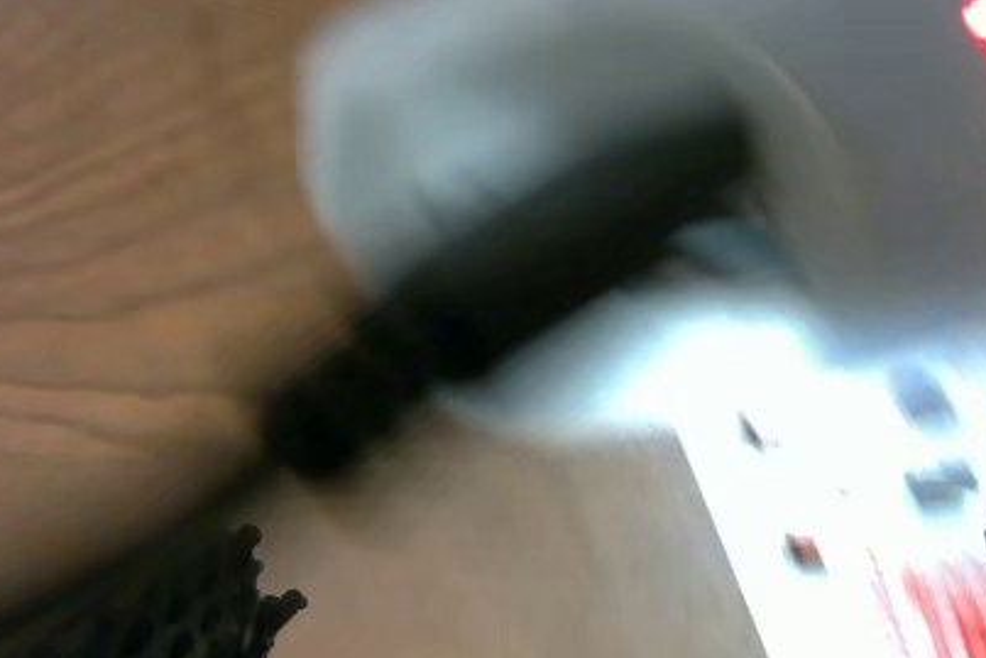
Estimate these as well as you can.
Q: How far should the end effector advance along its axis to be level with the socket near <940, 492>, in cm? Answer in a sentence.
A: For the fingertips to be even with the socket near <940, 492>, the arm must advance 1.4 centimetres.
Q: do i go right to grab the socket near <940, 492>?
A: yes
